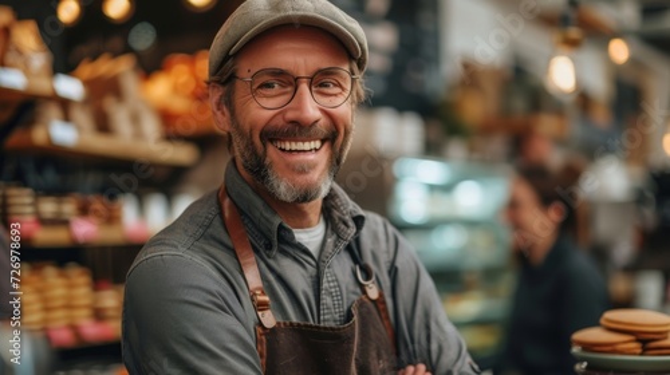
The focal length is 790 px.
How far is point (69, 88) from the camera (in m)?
3.406
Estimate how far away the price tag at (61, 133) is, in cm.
363.0
